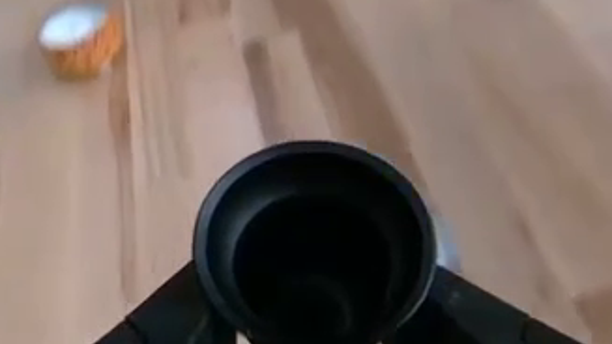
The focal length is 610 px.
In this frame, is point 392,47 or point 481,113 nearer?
point 481,113

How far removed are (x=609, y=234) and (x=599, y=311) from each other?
4.6cm

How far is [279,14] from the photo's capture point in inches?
18.98

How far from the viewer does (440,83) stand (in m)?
0.420

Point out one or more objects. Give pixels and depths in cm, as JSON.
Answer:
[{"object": "small cup", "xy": [311, 251], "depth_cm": 10.2}]

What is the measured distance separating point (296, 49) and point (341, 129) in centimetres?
8.7

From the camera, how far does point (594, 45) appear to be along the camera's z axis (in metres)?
0.424

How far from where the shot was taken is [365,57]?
0.442 metres

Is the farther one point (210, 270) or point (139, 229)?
point (139, 229)

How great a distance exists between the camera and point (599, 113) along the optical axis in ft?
1.281

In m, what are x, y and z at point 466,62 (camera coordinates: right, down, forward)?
(0.110, -0.076, 0.428)

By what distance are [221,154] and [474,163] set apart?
160 mm

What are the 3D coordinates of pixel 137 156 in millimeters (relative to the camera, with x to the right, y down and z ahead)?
(-116, -11, 409)

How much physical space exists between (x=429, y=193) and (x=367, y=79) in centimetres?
10.2

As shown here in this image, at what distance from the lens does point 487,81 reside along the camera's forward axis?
416 millimetres

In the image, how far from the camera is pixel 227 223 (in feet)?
0.296

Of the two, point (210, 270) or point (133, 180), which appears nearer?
point (210, 270)

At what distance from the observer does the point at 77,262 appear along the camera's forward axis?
1.192 ft
